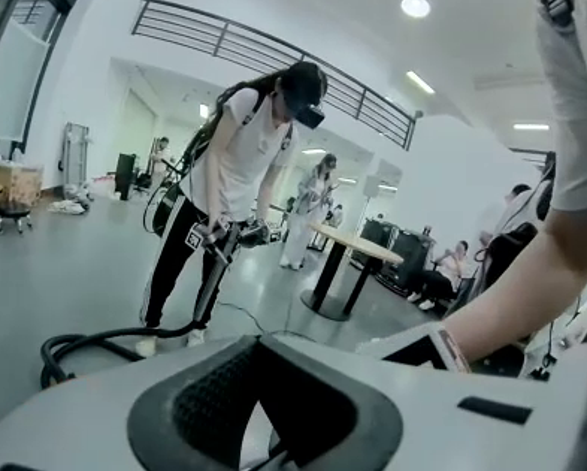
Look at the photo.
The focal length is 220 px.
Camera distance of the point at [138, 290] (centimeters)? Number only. 140.5
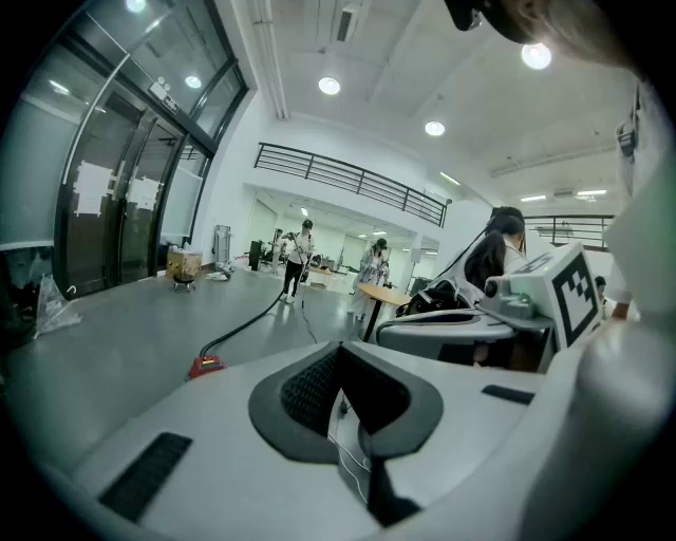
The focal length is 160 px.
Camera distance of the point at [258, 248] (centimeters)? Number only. 537.2
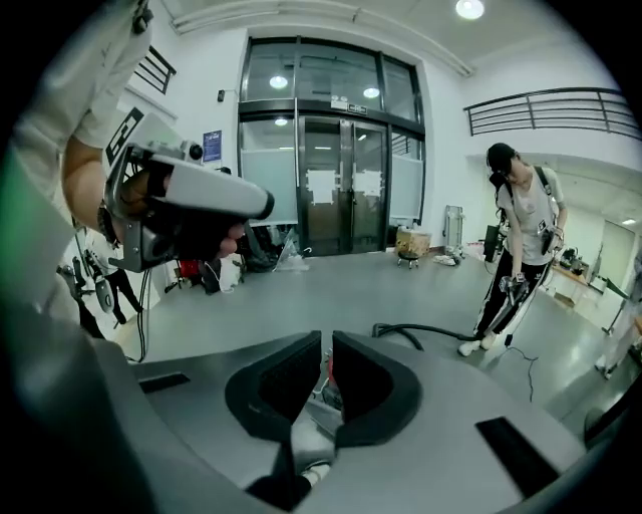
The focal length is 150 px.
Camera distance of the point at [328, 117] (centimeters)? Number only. 201.2
